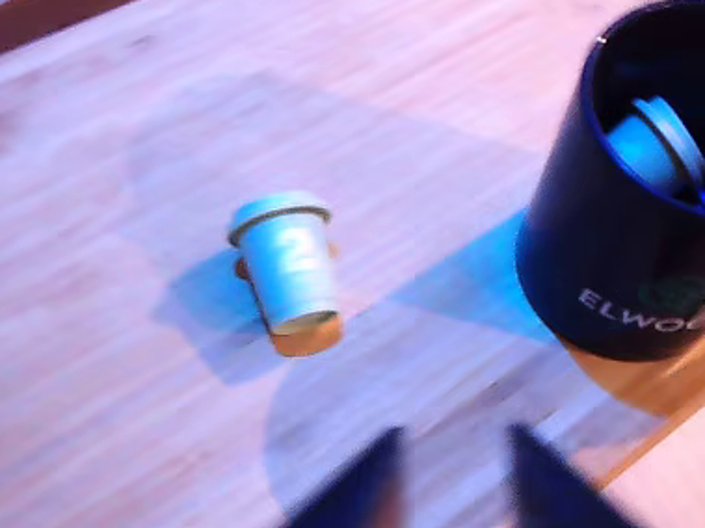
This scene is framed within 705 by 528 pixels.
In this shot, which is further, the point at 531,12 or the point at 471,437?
the point at 531,12

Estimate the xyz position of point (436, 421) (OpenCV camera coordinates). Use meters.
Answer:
(0.029, 0.054, 0.285)

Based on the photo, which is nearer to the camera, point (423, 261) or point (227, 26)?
point (423, 261)

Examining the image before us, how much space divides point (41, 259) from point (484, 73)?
19.1cm

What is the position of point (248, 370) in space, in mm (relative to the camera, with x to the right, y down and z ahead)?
(-36, 37, 292)

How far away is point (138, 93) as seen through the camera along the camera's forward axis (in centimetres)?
34.6

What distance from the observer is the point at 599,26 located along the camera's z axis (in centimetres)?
37.3

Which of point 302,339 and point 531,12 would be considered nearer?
point 302,339

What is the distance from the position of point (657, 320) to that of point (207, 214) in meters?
0.167

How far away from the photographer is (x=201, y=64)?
13.95 inches

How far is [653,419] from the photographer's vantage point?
0.287 meters

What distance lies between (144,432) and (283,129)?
0.130m

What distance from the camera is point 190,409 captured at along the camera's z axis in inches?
11.24

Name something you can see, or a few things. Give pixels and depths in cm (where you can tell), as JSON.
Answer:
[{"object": "cup", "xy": [696, 192]}, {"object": "tabletop", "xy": [25, 369], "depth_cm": 29.1}, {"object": "blue capsule", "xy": [663, 155], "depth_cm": 26.8}]

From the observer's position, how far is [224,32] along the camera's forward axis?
362mm

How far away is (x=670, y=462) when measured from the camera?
100.9 centimetres

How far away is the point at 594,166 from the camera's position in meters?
0.232

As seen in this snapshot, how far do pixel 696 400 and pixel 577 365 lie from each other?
0.044 metres
